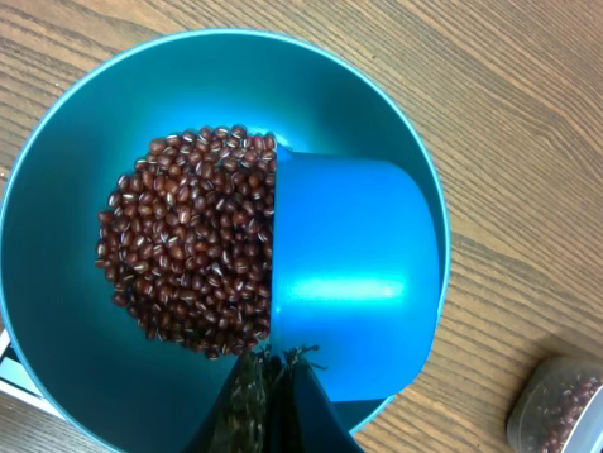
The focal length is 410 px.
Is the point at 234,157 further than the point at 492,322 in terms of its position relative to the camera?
No

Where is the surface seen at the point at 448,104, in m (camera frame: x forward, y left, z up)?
(0.275, -0.097, 0.081)

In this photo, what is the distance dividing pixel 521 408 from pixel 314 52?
28.7cm

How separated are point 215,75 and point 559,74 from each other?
252 millimetres

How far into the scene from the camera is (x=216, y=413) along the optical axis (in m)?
0.064

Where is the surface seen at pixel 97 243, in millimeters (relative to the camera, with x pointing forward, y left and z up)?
(190, 97, -8)

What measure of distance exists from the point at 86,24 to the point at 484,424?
0.372 m

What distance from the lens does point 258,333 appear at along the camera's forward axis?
211mm

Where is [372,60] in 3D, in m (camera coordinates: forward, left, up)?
(0.261, -0.045, 0.105)

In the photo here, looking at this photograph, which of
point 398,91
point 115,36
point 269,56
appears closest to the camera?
point 269,56

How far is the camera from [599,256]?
31.5 cm

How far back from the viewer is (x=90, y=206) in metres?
0.181

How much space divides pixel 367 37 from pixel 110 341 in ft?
0.744

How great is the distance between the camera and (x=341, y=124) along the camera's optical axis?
0.607ft

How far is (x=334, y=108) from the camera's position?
178 millimetres

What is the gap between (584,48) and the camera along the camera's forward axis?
0.295m

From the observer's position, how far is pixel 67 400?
0.145m

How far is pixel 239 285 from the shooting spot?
20.3 centimetres

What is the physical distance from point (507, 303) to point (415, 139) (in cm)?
19.6

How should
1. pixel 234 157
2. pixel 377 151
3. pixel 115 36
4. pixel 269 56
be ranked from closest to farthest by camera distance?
pixel 269 56, pixel 377 151, pixel 234 157, pixel 115 36

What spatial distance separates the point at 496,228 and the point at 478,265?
29 mm

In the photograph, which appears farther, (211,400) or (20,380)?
(20,380)

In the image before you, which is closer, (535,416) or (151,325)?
(151,325)
